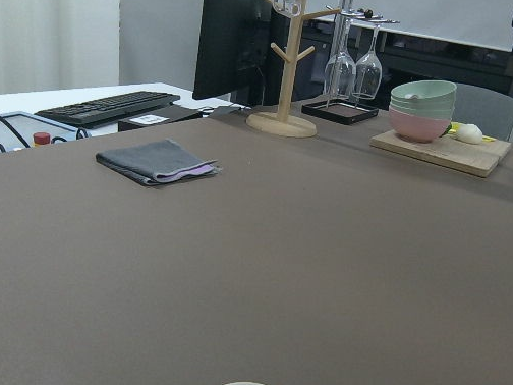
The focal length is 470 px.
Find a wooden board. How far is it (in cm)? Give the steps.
Pixel: (476, 160)
Opposite edges: (384, 149), (501, 159)
Span in pixels = √((501 − 384)² + (159 − 149)²) = 117 px
Physical span ≈ 24.2 cm
Depth = focal length × physical span ÷ span in pixels = 470 × 24.2 ÷ 117 = 97.2 cm
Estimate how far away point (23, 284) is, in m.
0.378
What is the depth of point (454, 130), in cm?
113.3
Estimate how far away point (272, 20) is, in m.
1.178
